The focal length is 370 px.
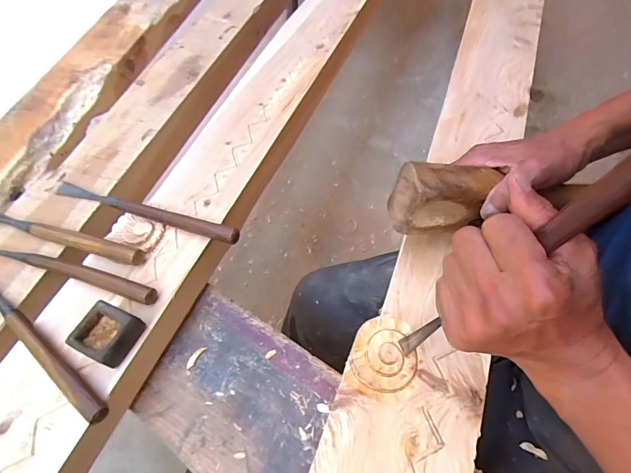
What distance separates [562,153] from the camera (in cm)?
32.5

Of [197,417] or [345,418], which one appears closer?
[345,418]

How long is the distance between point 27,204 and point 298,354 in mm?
385

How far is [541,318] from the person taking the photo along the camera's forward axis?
0.691 feet

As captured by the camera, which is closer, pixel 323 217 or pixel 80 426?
pixel 80 426

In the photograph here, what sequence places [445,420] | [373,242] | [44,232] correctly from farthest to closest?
[373,242] > [44,232] > [445,420]

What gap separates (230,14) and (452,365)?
0.689 meters

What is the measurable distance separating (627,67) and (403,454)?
6.445ft

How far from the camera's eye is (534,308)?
8.24 inches

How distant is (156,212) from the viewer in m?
0.419

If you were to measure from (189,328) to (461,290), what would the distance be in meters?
0.300

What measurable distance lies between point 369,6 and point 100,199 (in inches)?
24.34

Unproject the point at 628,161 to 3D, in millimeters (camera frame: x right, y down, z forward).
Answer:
(164, -39, 191)

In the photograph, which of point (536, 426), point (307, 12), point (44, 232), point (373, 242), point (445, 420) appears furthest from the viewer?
point (373, 242)

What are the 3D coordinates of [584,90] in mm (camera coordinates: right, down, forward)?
(1085, -588, 1479)

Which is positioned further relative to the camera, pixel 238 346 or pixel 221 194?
pixel 221 194

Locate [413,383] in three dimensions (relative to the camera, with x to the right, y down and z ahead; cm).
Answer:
(8.5, 12.8, 31.9)

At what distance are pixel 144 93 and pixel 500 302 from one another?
0.576 metres

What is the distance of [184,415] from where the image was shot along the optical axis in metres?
0.364

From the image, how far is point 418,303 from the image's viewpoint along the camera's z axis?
35.7cm

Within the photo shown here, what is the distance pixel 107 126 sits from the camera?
0.524m

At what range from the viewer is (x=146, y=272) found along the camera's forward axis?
15.39 inches

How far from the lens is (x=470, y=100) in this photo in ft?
1.726
